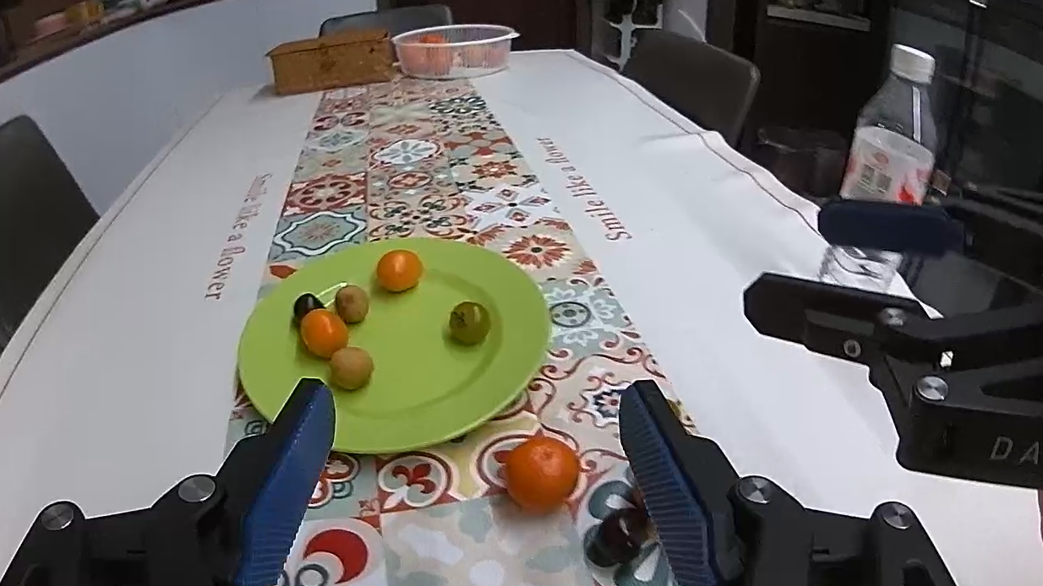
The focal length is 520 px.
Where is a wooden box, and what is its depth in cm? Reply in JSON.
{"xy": [339, 59], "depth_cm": 98.3}
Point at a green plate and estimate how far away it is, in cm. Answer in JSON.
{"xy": [433, 387], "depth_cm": 32.4}
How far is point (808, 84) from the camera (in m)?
1.93
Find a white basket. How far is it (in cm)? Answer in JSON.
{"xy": [451, 51], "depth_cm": 96.9}
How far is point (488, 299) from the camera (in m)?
0.39
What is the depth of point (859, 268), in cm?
31.4
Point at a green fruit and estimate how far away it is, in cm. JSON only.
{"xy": [471, 322], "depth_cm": 34.5}
